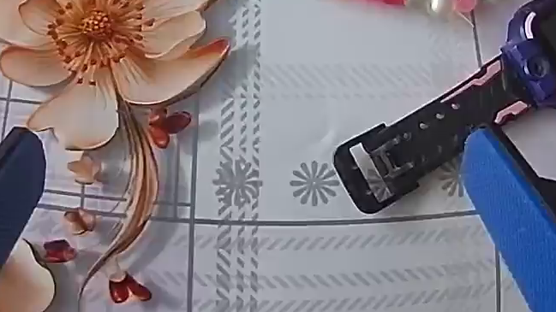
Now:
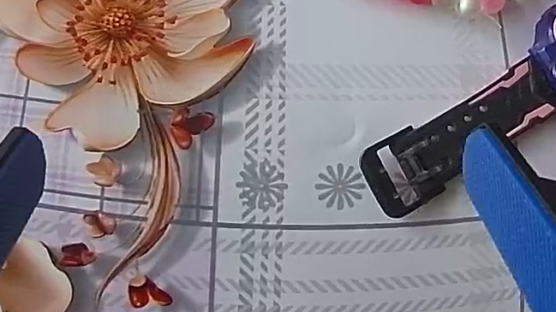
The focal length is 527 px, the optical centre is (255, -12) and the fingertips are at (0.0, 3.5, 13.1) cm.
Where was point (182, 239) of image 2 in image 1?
[160, 236]
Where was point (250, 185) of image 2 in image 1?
[226, 182]
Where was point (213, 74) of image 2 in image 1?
[190, 75]
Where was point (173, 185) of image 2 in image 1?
[151, 183]
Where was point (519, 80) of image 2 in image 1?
[491, 78]
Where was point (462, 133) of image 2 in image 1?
[441, 131]
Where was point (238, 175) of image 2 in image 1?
[214, 173]
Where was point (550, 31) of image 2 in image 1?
[522, 29]
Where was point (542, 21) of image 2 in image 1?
[515, 20]
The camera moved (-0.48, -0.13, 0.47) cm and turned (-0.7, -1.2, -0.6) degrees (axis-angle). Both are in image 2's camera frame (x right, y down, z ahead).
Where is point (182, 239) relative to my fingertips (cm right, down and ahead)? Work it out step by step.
Match in image 1: (160, 236)
Lens distortion: too large to triangulate
Depth ≈ 14.2 cm
Right of the camera ≈ -2.2 cm
Down from the camera ≈ 7.5 cm
Offset = (right, down, depth) − fingertips = (-2.2, 7.5, 14.2) − (0.0, 3.5, 13.1) = (-2.2, 4.0, 1.1) cm
Between the fingers? no
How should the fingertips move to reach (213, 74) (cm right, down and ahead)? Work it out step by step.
Match in image 1: (190, 75)
Lens distortion: small
Without the rotation = (190, 75) rotated by (0.7, 1.2, 0.6) degrees = (200, 68)
Shift in x = 200 − 213 = -13 px
Pixels from centre = 200 − 255 = -55 px
Depth = (focal length × move right − pixels from centre × move ahead) ÷ shift = (527 × (-0.48) − (-55) × 0.47) ÷ (-13) = (-252.96 − (-25.85)) ÷ (-13) = -227.11 ÷ (-13) = 17.5 cm
Right of the camera = (x − centre x) × depth ÷ focal length = (213 − 255) × 17.5 ÷ 527 = -1.4 cm
Down from the camera = (y − centre y) × depth ÷ focal length = (74 − (-12)) × 17.5 ÷ 527 = 2.9 cm
Offset = (right, down, depth) − fingertips = (-1.4, 2.9, 17.5) − (0.0, 3.5, 13.1) = (-1.4, -0.6, 4.4) cm
Between the fingers? no
